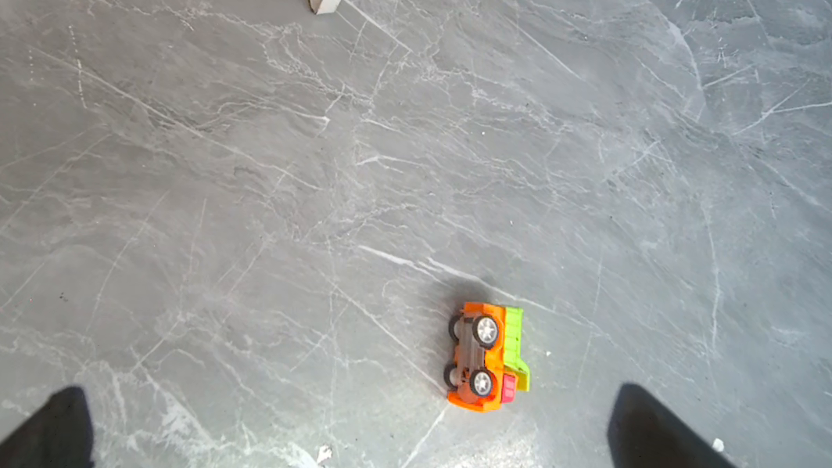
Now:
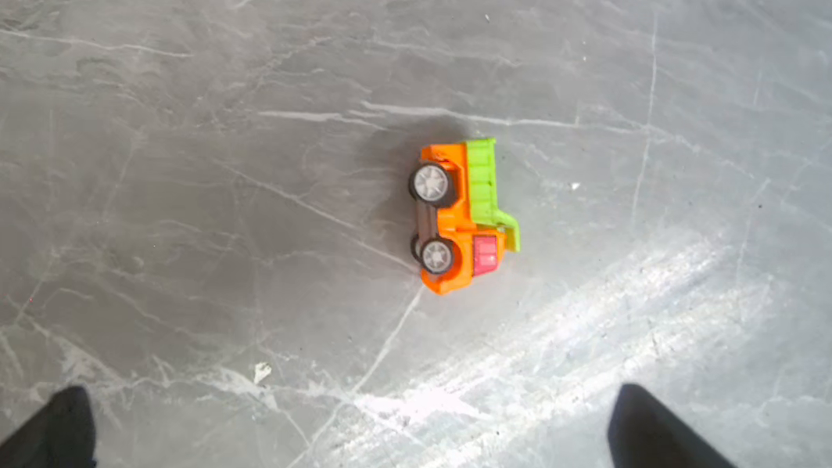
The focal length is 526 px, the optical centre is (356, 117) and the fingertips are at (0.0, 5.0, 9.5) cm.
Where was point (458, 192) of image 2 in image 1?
[498, 341]
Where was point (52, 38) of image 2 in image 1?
[220, 144]
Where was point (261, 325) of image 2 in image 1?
[331, 414]
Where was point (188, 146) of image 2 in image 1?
[303, 257]
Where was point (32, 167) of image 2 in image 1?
[179, 240]
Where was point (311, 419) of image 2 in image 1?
out of view
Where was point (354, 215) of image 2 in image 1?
[410, 340]
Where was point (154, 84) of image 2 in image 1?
[289, 202]
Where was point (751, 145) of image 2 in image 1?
[644, 350]
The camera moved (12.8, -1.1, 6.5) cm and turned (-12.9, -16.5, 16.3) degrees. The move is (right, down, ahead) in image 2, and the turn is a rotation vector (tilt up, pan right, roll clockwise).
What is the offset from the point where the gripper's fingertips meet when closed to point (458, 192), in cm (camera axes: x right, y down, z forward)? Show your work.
In image 1: (498, 341)
Lens distortion: small
With the camera's turn undone = (498, 341) rotated by (12.9, 16.5, -16.3) degrees = (711, 160)
Parallax in x = 711 - 458 = 253 px
Pixels from centre = 711 - 356 = 355 px
Depth = (focal length * move right - pixels from centre * move ahead) / parallax = (526 * 12.8 - 355 * 6.5) / 253 = (6732.8 - 2307.5) / 253 = 4425.3 / 253 = 17.5 cm
Right of the camera: about 3.4 cm
Down from the camera: about 2.3 cm
Offset = (right, down, depth) - fingertips = (3.4, 2.3, 17.5) - (0.0, 5.0, 9.5) = (3.4, -2.7, 8.0) cm
Between the fingers? no
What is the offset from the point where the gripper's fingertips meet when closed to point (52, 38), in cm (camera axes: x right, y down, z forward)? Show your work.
In image 1: (220, 144)
Lens distortion: small
With the camera's turn undone = (220, 144) rotated by (12.9, 16.5, -16.3) degrees = (368, 42)
Parallax in x = 368 - 52 = 316 px
Pixels from centre = 368 - 356 = 12 px
Depth = (focal length * move right - pixels from centre * move ahead) / parallax = (526 * 12.8 - 12 * 6.5) / 316 = (6732.8 - 78) / 316 = 6654.8 / 316 = 21.1 cm
Right of the camera: about -12.2 cm
Down from the camera: about -2.9 cm
Offset = (right, down, depth) - fingertips = (-12.2, -2.9, 21.1) - (0.0, 5.0, 9.5) = (-12.2, -7.9, 11.6) cm
Between the fingers? no
